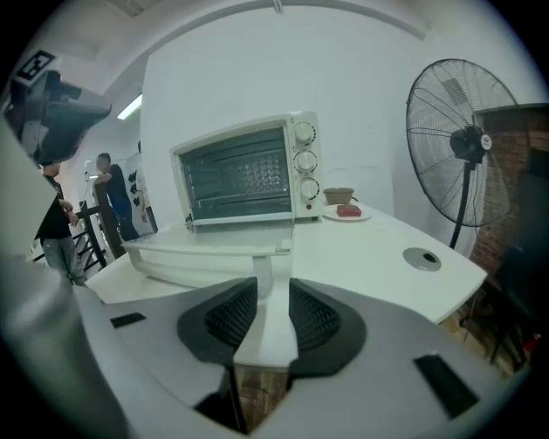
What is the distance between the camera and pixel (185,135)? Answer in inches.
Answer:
22.0 in
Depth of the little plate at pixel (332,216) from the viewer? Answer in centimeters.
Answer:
34.4 cm
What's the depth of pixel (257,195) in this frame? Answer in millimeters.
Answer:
368 mm
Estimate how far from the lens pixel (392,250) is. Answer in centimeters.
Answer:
17.4 cm
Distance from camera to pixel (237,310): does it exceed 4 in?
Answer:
No
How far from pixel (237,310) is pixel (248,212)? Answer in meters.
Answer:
0.319 m
